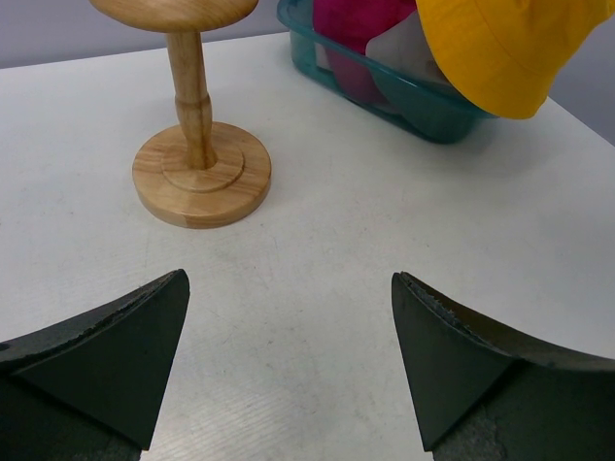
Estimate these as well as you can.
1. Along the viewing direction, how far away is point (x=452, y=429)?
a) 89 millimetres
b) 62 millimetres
a) 89 millimetres
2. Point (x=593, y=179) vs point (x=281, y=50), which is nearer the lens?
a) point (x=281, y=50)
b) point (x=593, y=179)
b) point (x=593, y=179)
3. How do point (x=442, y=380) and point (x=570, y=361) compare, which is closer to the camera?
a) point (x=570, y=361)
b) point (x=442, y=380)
a) point (x=570, y=361)
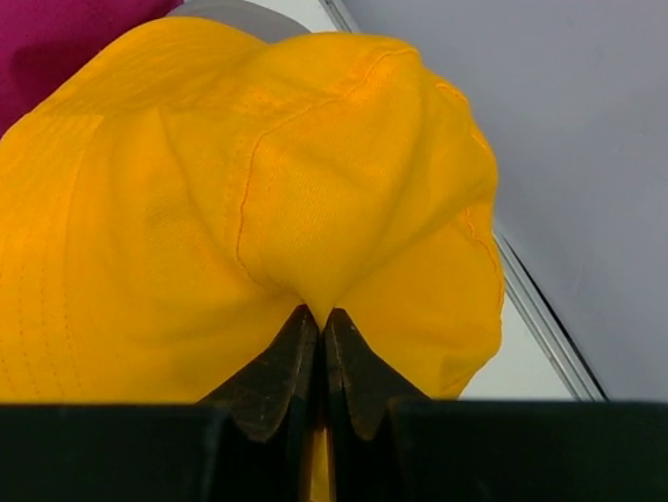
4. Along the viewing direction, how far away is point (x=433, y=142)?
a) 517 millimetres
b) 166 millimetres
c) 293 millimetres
b) 166 millimetres
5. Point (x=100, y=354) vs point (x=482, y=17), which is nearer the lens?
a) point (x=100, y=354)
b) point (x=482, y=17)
a) point (x=100, y=354)
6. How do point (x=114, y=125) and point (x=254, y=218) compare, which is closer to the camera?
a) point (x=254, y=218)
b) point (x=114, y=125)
a) point (x=254, y=218)
